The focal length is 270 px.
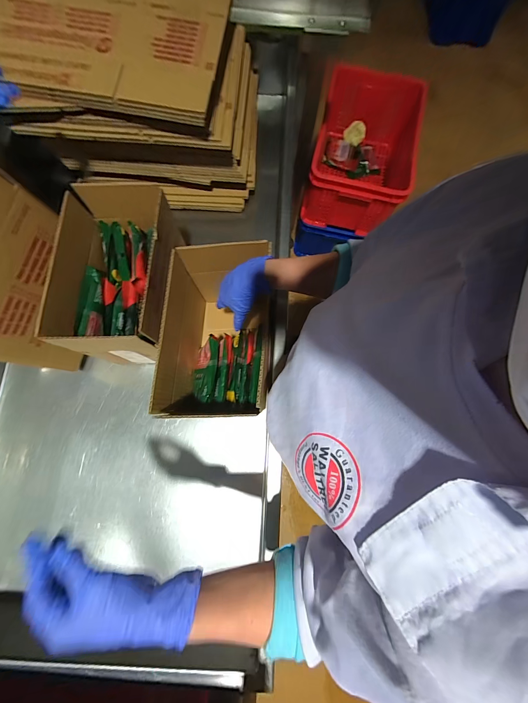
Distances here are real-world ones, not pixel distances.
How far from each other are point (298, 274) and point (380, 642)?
0.381m

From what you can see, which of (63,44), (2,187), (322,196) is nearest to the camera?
(2,187)

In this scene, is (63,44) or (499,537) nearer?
(499,537)

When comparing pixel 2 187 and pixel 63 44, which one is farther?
pixel 63 44

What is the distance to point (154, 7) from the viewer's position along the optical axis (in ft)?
1.556

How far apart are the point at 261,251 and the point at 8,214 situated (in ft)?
1.307

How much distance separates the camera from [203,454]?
0.608 meters

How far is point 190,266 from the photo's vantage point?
500mm

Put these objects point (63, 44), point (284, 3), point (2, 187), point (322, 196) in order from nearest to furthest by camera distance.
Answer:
point (2, 187), point (63, 44), point (284, 3), point (322, 196)

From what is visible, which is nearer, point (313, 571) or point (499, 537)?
point (499, 537)

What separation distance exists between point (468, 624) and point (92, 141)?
810 millimetres

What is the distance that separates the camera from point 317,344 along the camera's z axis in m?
0.280

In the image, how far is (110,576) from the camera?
25.7 cm

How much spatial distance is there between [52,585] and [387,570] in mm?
289

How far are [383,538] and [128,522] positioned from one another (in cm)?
57.7

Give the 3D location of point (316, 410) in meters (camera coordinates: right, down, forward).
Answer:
(0.050, 0.056, 0.258)

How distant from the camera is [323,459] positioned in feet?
0.770

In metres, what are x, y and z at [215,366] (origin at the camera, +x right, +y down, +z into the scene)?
(-0.088, 0.027, 0.495)

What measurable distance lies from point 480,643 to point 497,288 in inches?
6.93

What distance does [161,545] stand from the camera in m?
0.551

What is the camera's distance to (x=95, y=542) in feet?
1.805

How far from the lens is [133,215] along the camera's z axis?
545 mm

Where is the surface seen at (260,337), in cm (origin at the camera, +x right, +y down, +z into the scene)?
(-0.6, -2.6, 50.6)
